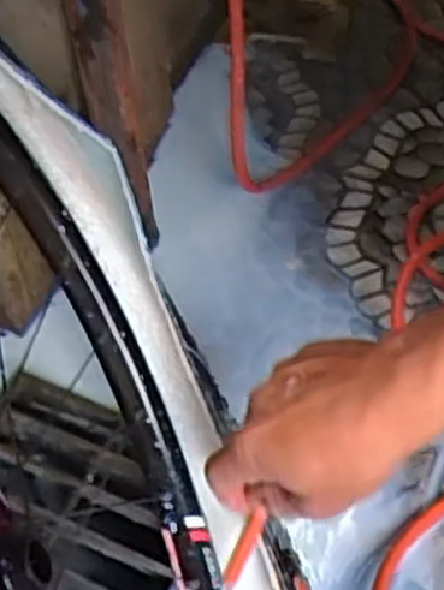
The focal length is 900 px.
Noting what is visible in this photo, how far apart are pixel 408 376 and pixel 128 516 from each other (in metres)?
0.33

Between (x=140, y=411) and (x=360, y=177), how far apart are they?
380 mm

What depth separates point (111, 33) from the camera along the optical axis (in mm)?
680

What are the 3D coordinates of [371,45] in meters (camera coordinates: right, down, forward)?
(0.177, -0.296, 1.037)

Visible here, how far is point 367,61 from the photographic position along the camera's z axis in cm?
101.5

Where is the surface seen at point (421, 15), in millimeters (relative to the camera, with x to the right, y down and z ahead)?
(249, -348, 1081)

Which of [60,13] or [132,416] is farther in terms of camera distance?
[60,13]

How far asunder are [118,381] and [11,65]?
0.23m

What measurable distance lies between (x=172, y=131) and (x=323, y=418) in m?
0.58

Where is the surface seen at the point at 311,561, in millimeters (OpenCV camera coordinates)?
(65, 190, 679)

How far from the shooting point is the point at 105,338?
0.64 meters

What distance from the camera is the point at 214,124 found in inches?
41.11

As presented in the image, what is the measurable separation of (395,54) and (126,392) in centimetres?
55.5

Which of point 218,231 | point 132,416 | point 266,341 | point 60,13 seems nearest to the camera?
point 132,416

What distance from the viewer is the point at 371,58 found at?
3.338ft

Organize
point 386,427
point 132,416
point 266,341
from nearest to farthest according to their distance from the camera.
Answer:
point 386,427 → point 132,416 → point 266,341

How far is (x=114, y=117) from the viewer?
728 millimetres

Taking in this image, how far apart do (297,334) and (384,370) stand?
339 mm

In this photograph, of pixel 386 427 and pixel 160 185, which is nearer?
pixel 386 427

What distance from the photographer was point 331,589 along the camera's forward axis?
0.68 m

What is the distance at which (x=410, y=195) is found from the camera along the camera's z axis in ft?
2.87

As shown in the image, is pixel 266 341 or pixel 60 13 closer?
pixel 60 13

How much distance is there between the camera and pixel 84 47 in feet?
2.24
